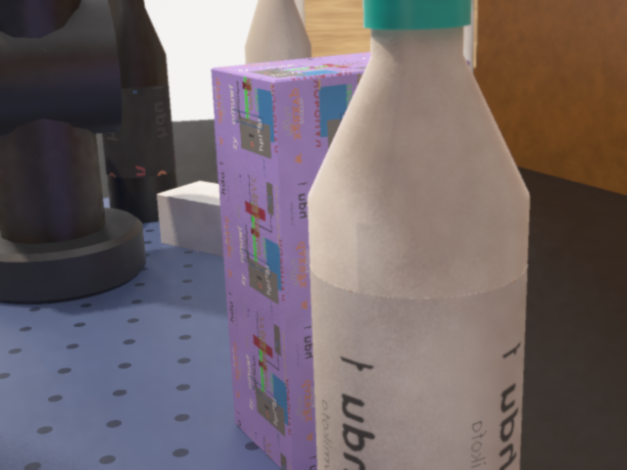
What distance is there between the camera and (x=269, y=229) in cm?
35.0

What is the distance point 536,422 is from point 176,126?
3591 mm

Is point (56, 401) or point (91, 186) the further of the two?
point (91, 186)

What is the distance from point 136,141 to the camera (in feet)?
2.413

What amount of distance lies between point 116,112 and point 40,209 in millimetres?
81

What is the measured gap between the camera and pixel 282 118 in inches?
12.97

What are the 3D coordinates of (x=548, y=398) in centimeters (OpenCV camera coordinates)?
(47.6, 33.1, 180.1)

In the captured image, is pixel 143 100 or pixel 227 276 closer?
pixel 227 276

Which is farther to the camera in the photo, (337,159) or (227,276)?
(227,276)

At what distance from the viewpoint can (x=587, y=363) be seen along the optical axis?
6.376 ft

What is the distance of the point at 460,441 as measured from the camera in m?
0.253

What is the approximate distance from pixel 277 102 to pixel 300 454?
0.148m

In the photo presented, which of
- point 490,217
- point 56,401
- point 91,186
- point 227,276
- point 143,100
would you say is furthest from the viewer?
point 143,100

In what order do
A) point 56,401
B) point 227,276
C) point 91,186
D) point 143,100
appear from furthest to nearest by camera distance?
point 143,100 → point 91,186 → point 56,401 → point 227,276

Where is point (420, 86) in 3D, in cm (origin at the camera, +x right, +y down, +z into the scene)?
(2.9, -4.0, 23.8)

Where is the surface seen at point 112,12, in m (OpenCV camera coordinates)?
(-0.163, -0.181, 0.719)

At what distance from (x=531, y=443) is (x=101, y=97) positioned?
1.285 metres

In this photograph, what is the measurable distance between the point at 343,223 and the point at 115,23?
1.745ft

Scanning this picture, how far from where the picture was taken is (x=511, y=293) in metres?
0.250

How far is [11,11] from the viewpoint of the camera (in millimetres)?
540

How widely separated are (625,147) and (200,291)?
291.4 centimetres

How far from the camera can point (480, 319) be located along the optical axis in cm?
24.4

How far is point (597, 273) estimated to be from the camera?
2.480m
